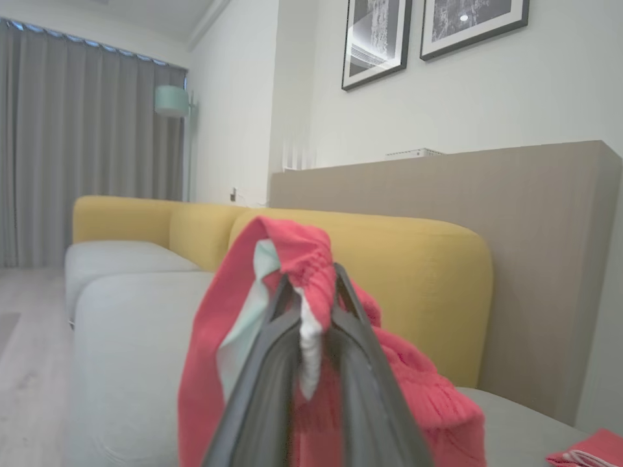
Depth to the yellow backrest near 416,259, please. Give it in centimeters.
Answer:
roughly 70.9 centimeters
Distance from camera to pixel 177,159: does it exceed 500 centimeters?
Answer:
no
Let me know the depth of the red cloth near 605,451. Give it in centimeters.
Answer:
roughly 37.4 centimeters
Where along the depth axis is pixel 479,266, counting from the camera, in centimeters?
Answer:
roughly 76.8 centimeters
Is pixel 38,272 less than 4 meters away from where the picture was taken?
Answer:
yes
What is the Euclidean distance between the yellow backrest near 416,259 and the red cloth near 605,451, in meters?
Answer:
roughly 0.428 meters
